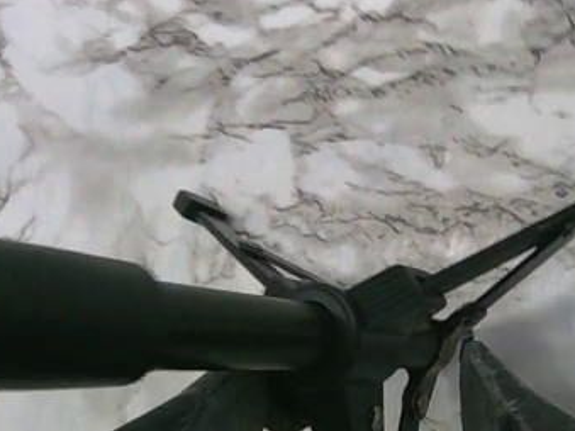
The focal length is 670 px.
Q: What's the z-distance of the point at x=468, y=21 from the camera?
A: The camera is 21.1cm from the point at x=468, y=21.
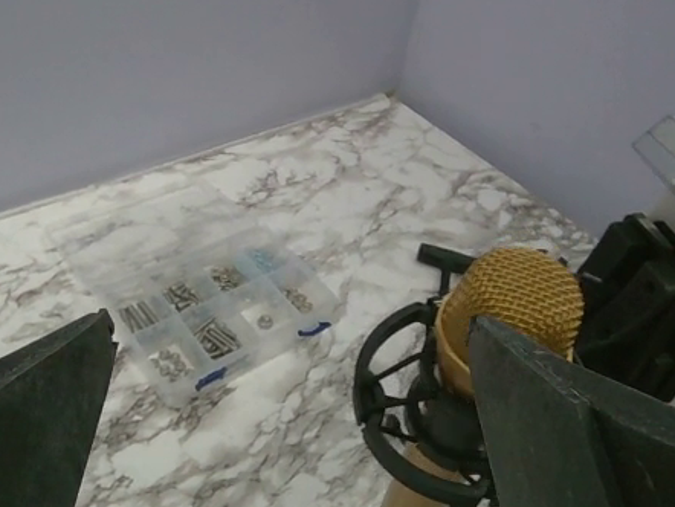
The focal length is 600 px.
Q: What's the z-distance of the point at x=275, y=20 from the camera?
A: The camera is 77.1cm from the point at x=275, y=20.
